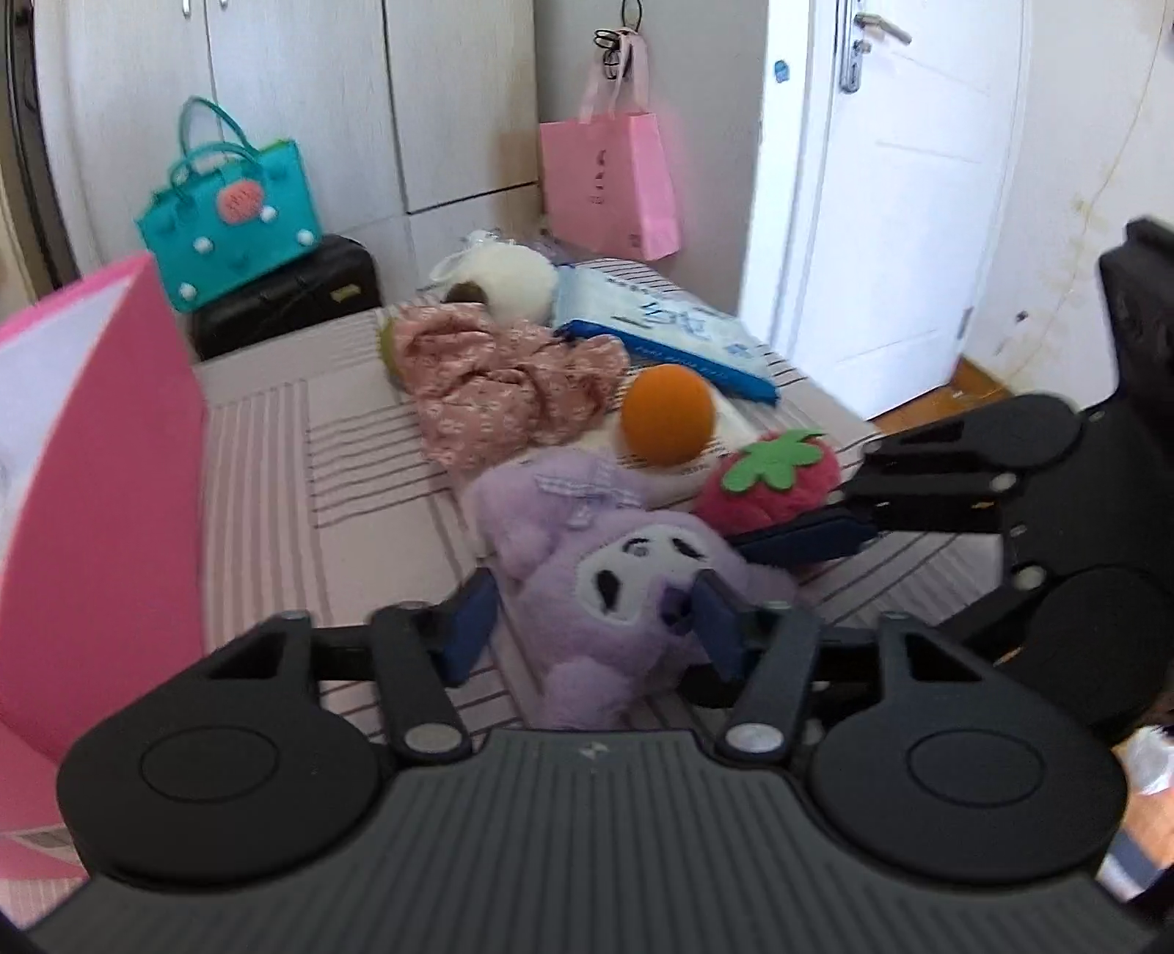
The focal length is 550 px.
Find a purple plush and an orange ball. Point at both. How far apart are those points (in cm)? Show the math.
Purple plush: at (605, 571), depth ~ 16.1 cm
Orange ball: at (666, 412), depth ~ 21.3 cm
Offset in the image plane ~ 5.7 cm
Depth offset = 21.3 - 16.1 = 5.2 cm
Straight-line distance = sqrt(offset in the image plane**2 + depth offset**2) = sqrt(5.7**2 + 5.2**2) = 7.7 cm
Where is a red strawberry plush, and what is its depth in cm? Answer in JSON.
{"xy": [784, 475], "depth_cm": 19.4}
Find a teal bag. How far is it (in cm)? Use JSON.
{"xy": [218, 230], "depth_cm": 67.0}
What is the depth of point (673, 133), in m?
0.799
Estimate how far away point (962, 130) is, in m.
0.834
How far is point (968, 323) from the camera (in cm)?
131.1
